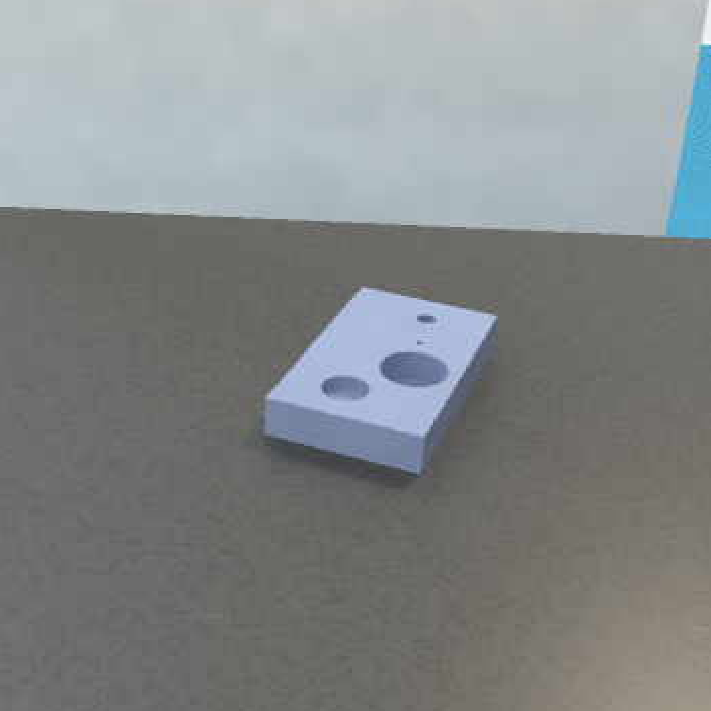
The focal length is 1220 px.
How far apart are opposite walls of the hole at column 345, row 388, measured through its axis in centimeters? 2.9
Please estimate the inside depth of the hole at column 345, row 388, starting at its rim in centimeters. 1.0
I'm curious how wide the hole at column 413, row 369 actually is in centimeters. 4.3
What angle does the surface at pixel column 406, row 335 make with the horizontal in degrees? 0
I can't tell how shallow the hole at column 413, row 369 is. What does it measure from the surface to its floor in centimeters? 2.0
